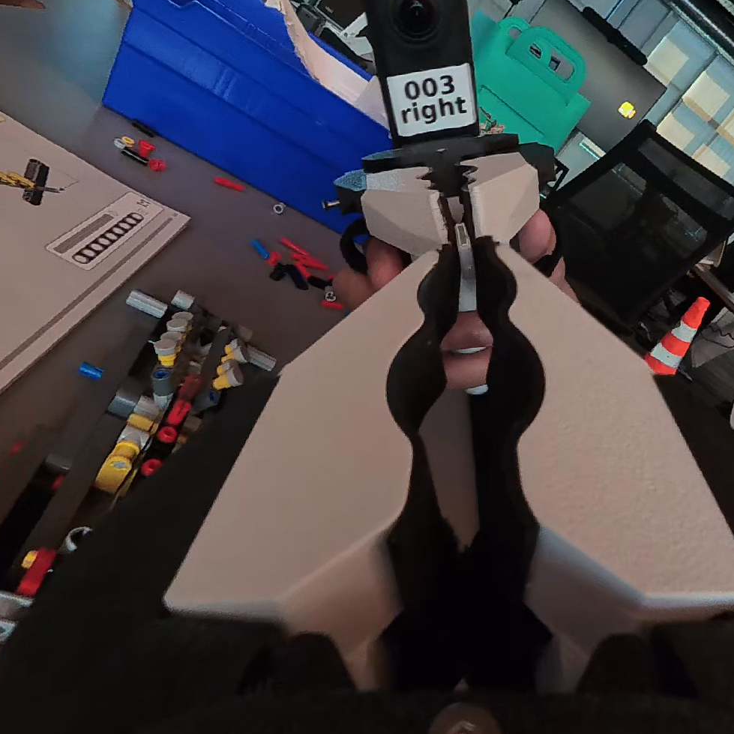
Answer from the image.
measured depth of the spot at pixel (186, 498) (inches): 3.3
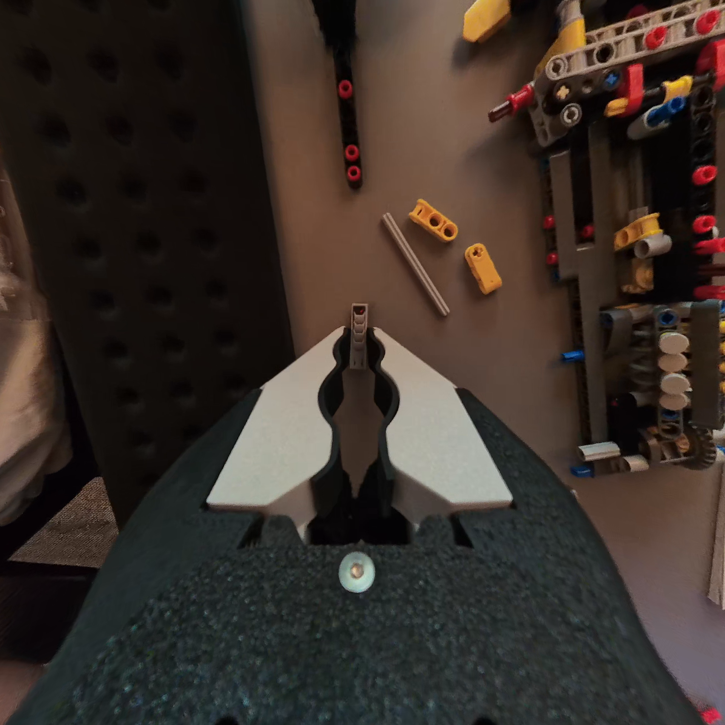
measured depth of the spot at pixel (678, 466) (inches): 6.4
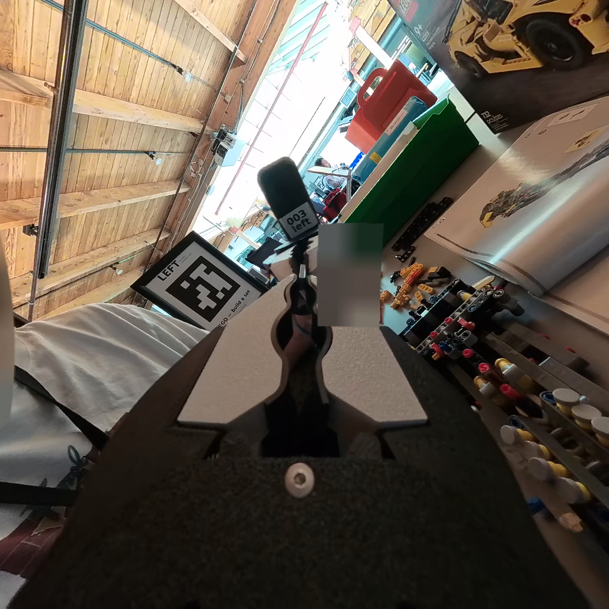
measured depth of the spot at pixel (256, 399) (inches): 2.7
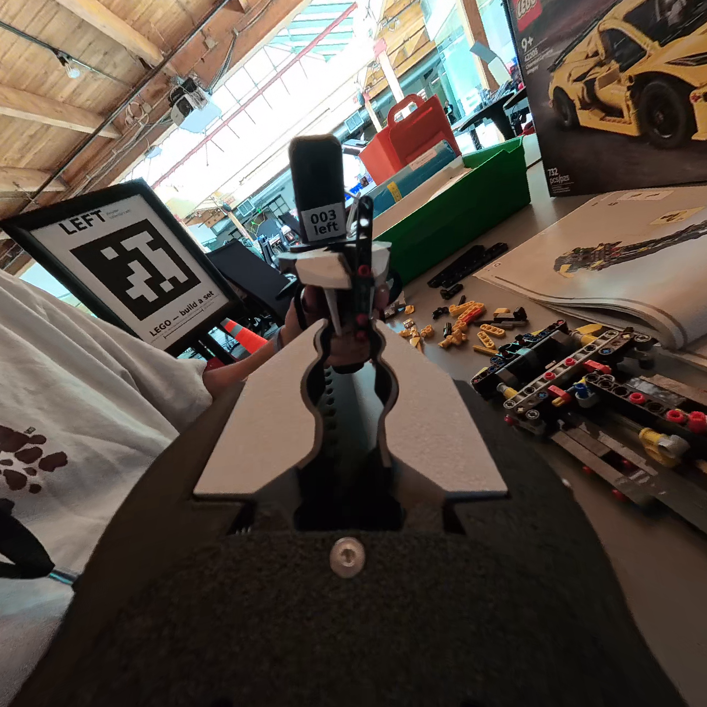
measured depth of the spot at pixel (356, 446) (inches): 10.4
